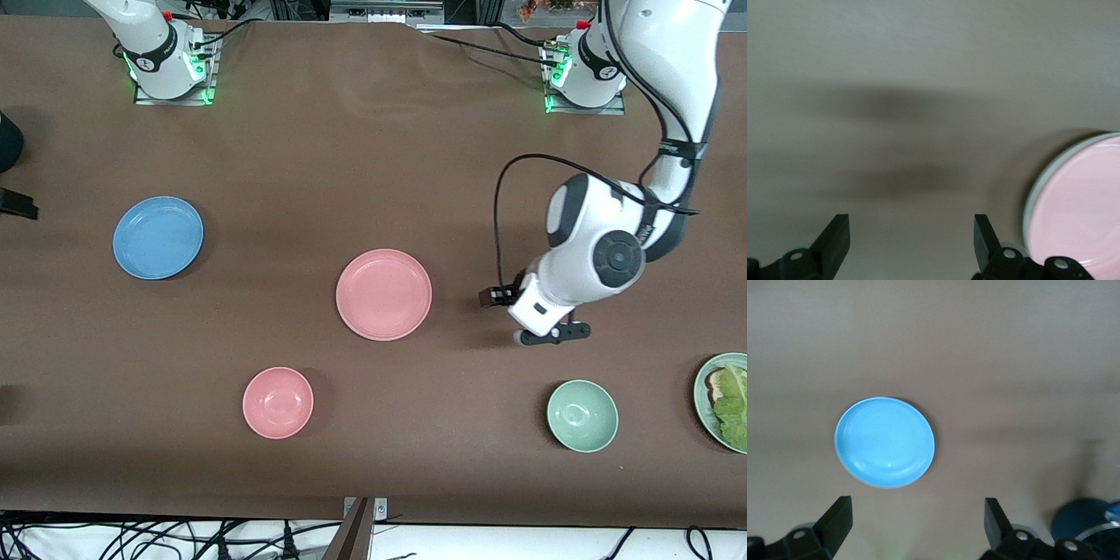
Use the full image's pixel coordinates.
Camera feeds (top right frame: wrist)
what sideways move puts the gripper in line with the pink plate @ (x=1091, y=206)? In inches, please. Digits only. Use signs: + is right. +8.2
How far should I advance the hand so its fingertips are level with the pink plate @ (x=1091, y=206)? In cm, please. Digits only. 14.2
